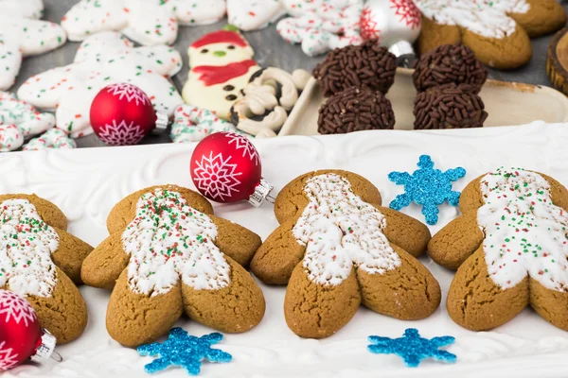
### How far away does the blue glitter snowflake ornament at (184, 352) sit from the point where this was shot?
460 mm, roughly.

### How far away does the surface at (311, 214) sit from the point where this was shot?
506 mm, roughly.

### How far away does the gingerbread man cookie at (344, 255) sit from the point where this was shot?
483 mm, roughly.

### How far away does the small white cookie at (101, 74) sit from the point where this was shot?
697 mm, roughly.

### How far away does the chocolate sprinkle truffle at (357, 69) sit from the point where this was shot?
638 mm, roughly.

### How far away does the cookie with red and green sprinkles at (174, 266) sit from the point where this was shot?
479 mm, roughly.

